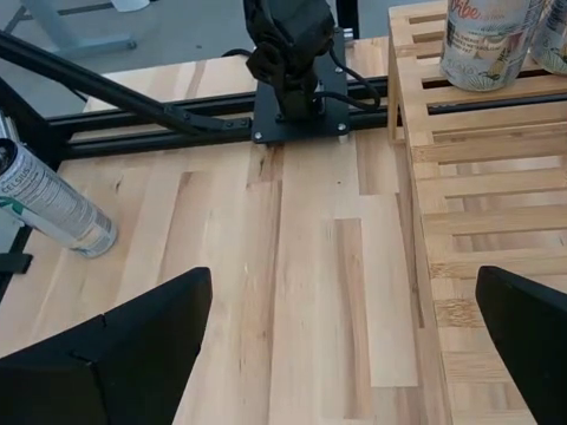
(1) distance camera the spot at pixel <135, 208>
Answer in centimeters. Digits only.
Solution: 50.7
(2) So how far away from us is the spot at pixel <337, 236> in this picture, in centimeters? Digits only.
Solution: 42.2
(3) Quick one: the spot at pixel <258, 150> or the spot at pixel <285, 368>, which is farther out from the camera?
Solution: spot at pixel <258, 150>
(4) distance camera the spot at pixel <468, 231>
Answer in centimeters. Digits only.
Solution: 22.2
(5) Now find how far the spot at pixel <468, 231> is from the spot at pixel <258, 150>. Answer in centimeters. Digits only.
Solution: 33.7
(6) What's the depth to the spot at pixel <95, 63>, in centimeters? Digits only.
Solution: 228.3
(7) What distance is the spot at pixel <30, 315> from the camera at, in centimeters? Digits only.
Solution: 45.6
